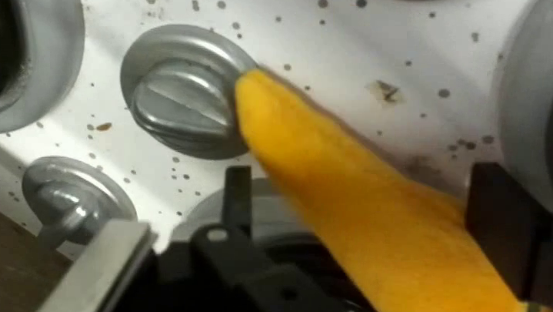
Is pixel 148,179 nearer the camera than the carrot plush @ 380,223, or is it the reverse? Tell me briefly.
The carrot plush @ 380,223, by the look of it.
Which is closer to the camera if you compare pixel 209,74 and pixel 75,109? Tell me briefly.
Pixel 209,74 is the nearer one.
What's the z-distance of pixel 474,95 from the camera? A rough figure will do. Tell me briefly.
The depth is 16cm.
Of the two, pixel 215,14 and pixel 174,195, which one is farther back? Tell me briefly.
It would be pixel 174,195.
